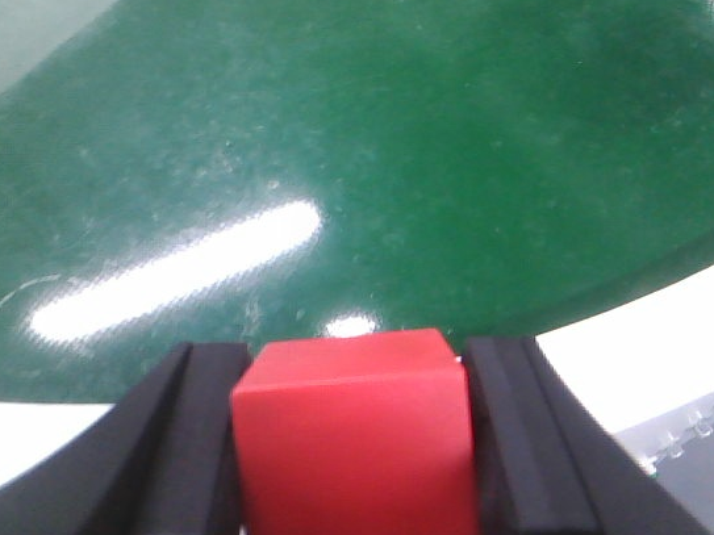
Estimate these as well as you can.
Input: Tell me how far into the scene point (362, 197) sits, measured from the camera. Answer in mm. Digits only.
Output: 454
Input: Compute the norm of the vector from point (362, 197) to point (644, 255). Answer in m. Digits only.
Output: 0.190
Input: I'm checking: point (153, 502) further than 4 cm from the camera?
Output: yep
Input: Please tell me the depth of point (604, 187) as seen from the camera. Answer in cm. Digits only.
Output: 45.7
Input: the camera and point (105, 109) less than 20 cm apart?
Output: nope
